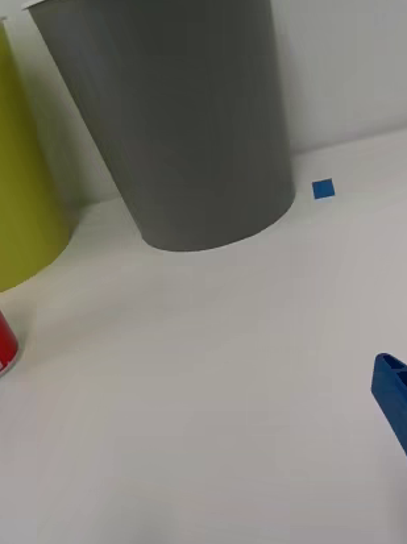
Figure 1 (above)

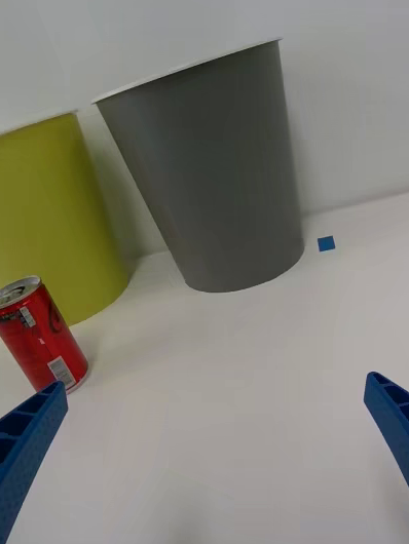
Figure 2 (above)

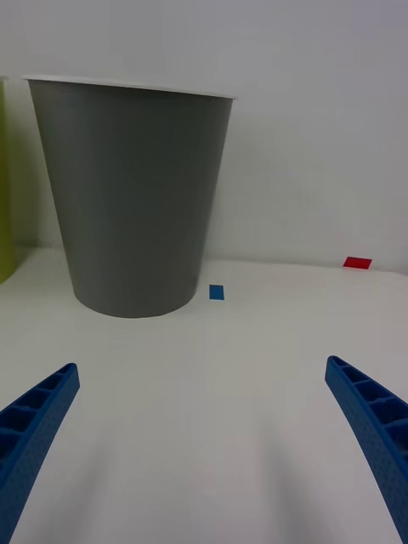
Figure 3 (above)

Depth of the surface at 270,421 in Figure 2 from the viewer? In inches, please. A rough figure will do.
11 inches.

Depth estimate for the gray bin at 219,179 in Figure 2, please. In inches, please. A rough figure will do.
15 inches.

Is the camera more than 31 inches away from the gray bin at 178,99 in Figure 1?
Nope.

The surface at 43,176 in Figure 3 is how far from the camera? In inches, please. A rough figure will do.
19 inches.

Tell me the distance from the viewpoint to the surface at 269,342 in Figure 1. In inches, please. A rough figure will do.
13 inches.

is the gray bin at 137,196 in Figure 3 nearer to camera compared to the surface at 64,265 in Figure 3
Yep.

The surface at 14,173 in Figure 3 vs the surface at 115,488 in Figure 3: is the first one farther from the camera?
Yep.

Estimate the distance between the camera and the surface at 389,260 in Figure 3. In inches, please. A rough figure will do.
22 inches.

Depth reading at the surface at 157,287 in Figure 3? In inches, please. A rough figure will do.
14 inches.

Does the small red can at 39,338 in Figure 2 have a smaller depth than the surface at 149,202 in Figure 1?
Yep.

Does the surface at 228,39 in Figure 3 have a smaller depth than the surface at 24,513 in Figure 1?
Nope.

